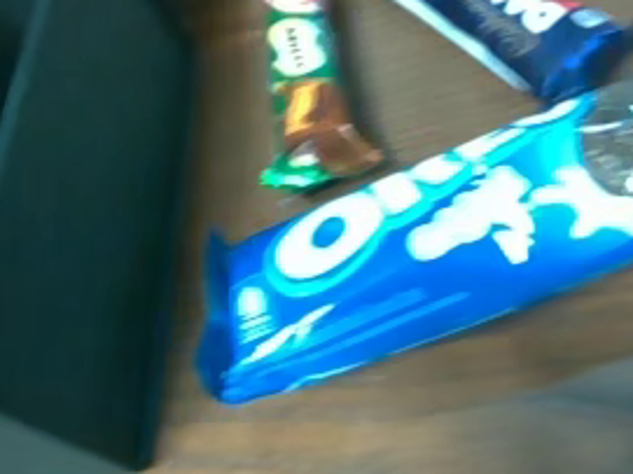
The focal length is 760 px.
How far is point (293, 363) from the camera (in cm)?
19.8
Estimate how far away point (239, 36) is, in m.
0.314
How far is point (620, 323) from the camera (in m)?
0.199
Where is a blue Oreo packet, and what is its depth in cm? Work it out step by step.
Pixel: (610, 176)
Edge pixels: (526, 118), (590, 279)
Apparent span = sqrt((590 - 526)^2 + (279 - 118)^2) = 173 px
Real span ≈ 4.3 cm
Distance from the camera = focal length * real span / apparent span = 760 * 4.3 / 173 = 18.9 cm
